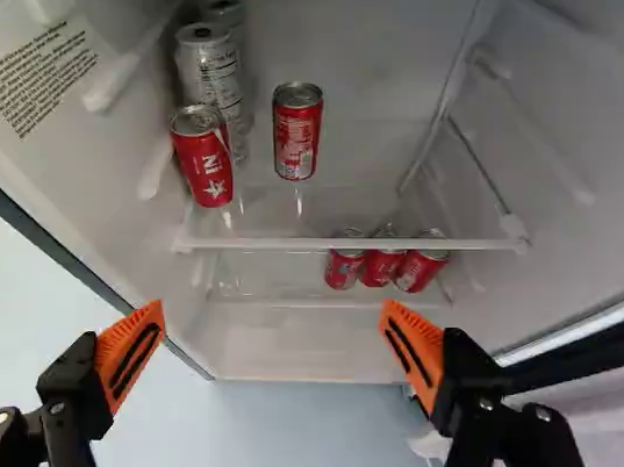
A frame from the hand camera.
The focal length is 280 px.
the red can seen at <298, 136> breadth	5.3 cm
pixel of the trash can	No trash can in view
